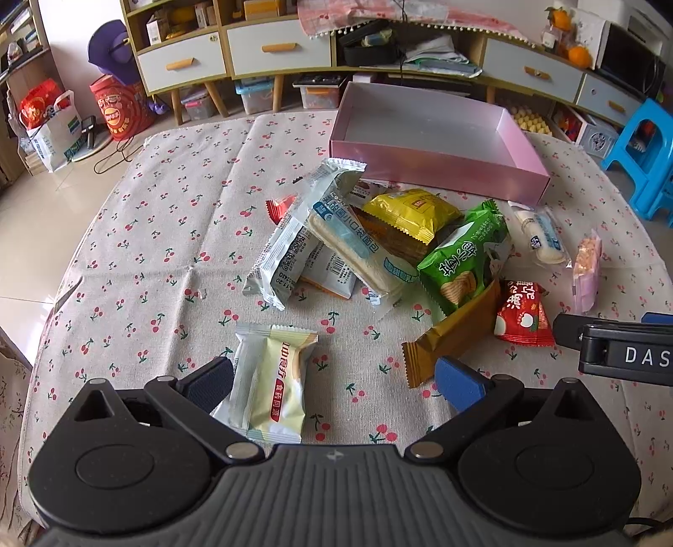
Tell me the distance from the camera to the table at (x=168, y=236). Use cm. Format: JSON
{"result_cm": 28.8}
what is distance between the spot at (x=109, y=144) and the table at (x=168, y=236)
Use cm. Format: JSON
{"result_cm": 136.3}
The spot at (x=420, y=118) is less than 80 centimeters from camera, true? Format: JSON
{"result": true}
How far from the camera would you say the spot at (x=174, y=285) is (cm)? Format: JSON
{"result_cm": 25.3}
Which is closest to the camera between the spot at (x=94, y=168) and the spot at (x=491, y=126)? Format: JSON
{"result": "spot at (x=491, y=126)"}
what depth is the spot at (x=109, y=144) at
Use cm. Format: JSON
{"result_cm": 109.6}
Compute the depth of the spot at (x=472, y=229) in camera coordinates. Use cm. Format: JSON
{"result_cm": 21.6}
